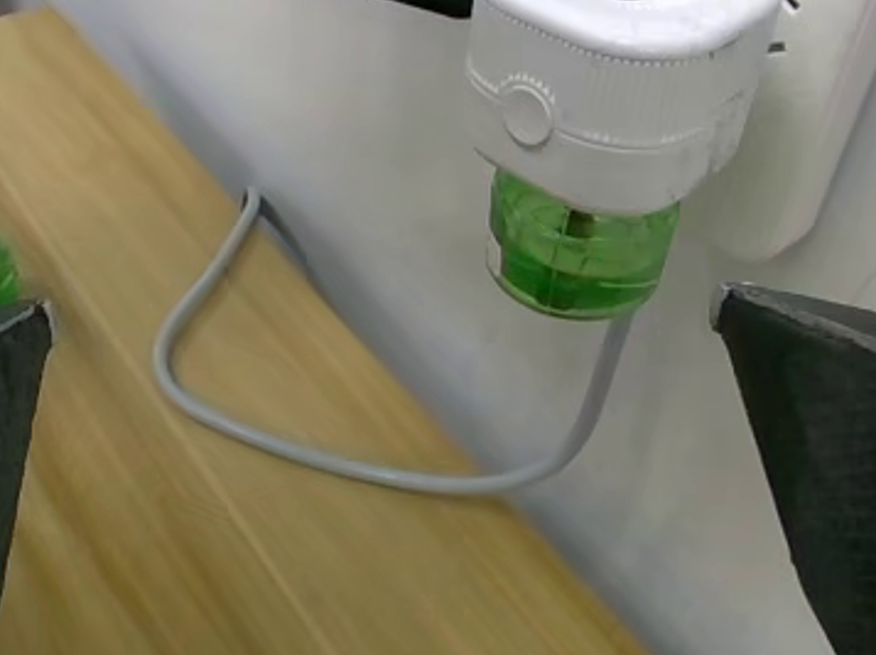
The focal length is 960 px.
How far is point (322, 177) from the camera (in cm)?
48.5
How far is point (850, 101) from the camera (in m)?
0.23
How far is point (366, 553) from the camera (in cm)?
39.1
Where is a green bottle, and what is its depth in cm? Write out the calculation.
Position in the image: (570, 263)
Edges: (492, 235), (660, 271)
Apparent size = √((660 − 492)² + (271 − 235)²) = 172 px
Physical size ≈ 4.0 cm
Depth = focal length × physical size ÷ apparent size = 960 × 4.0 ÷ 172 = 22.3 cm
